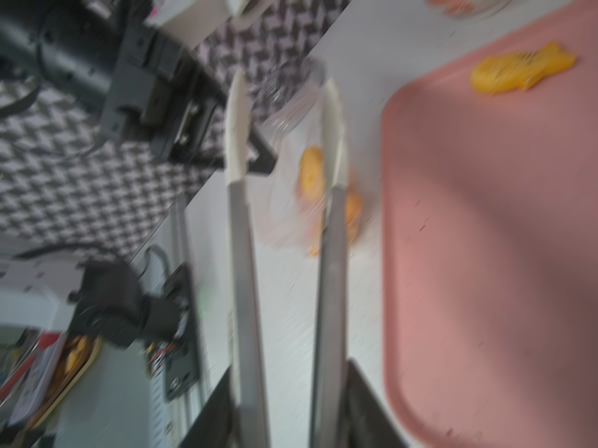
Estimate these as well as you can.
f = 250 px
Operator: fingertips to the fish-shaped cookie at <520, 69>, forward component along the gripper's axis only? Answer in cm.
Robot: ~17.6 centimetres.
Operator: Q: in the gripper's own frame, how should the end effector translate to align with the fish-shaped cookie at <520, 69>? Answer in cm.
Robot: Right: 19.5 centimetres, then up: 10.9 centimetres.
